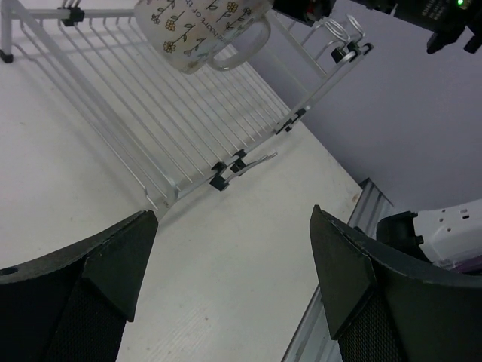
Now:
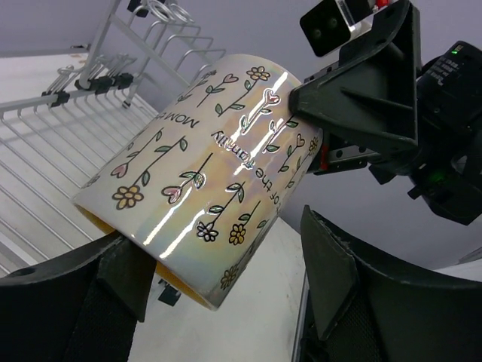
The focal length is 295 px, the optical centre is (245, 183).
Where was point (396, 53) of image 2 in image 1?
out of view
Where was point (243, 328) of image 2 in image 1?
[281, 238]
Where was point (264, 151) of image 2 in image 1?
moved
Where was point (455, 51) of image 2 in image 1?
moved
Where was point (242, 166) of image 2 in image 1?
moved
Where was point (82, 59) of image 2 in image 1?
out of view
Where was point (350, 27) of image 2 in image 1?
out of view
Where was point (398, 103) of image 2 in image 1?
out of view
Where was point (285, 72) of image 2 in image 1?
moved
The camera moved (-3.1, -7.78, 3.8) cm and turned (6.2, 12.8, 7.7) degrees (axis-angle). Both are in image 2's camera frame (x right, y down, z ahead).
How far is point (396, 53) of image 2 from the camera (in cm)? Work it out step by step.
Same point in image 1: out of view, so can't triangulate
Estimated depth: about 17.9 cm
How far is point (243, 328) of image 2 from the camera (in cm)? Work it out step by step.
Same point in image 1: (281, 238)
Lens distortion: small
Corrected for the turn = (281, 238) rotated by (-6.2, -12.8, -7.7) degrees = (224, 270)
Shift in y = 270 - 328 = -58 px
Pixels from centre = 270 - 183 = 87 px
Depth = (focal length * move down - pixels from centre * move ahead) / shift = (295 * (-7.78) - 87 * 3.8) / (-58) = (-2295.1 - 330.6) / (-58) = -2625.7 / (-58) = 45.3 cm
